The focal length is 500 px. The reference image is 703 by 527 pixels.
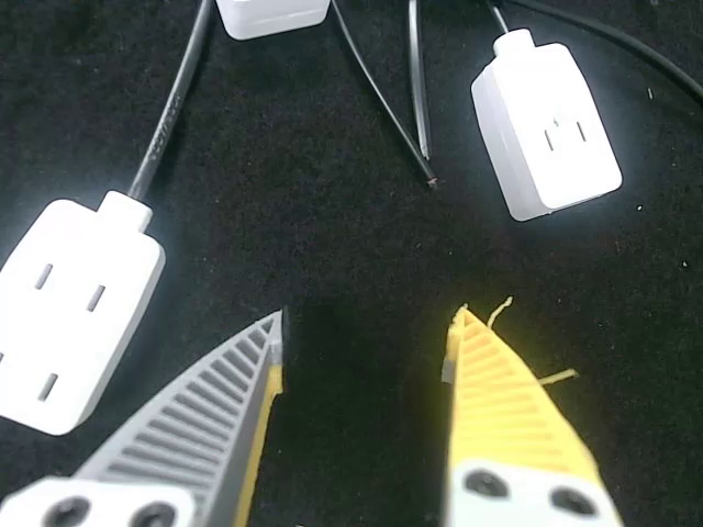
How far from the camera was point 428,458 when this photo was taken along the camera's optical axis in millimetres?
152

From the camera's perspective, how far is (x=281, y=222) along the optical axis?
0.15 metres

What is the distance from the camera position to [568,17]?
0.17 meters

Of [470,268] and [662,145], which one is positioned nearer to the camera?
[470,268]

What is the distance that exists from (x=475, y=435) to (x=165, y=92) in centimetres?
11.7

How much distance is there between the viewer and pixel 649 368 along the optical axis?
0.17 metres

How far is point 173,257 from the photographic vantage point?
13.8 cm

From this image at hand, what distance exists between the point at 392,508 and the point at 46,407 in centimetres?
9.8

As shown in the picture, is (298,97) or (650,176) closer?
(298,97)

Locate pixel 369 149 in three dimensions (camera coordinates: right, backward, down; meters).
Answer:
(0.009, -0.153, -0.033)

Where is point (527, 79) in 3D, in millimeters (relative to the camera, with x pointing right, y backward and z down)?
(55, -146, -51)

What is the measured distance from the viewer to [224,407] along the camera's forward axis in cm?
9.3

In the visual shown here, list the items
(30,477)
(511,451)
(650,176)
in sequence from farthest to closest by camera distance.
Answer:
(650,176) → (30,477) → (511,451)

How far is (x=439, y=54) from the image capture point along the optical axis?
0.16 metres

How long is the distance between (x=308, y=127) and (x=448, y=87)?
0.05 meters

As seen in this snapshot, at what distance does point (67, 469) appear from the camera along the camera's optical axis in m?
0.13

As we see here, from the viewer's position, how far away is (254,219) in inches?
5.67

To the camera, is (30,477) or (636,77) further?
(636,77)

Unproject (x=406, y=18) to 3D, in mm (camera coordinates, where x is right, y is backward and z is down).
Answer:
(21, -157, -75)

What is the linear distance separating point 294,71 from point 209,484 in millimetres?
116

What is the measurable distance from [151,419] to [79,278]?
1.71 inches

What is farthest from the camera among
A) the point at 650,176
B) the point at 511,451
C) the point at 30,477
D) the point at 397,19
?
the point at 650,176

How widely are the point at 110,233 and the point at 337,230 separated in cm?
6.2
